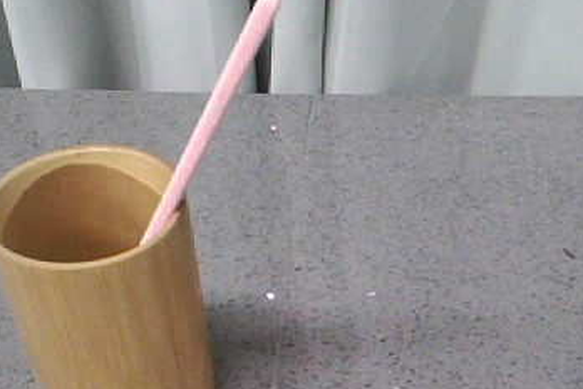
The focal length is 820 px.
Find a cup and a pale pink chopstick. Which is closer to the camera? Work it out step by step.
Cup: at (109, 311), depth ≈ 30.8 cm
Pale pink chopstick: at (265, 9), depth ≈ 25.7 cm
Comparison: 25.7 < 30.8
Closer to the camera: pale pink chopstick
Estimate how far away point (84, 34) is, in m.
0.653
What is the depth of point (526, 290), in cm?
47.4
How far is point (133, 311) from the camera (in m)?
0.312
